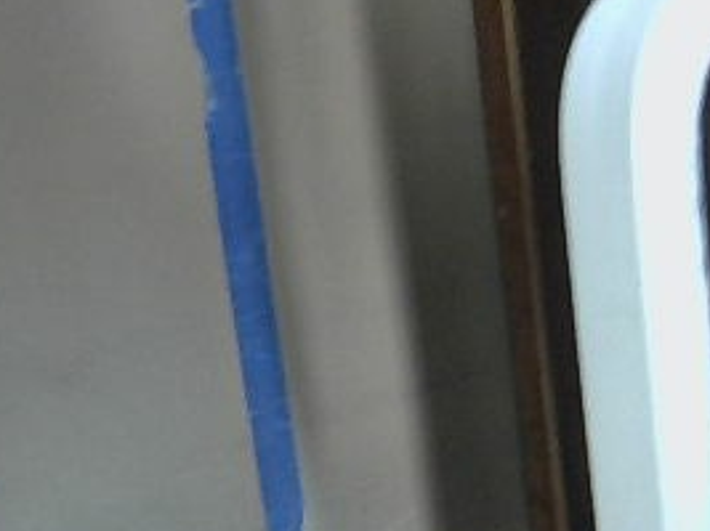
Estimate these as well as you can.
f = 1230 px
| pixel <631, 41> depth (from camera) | 14 cm |
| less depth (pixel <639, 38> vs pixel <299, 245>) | pixel <639, 38> |
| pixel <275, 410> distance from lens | 28 cm |
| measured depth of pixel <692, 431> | 14 cm |
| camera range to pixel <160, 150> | 26 cm |
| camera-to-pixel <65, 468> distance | 26 cm |
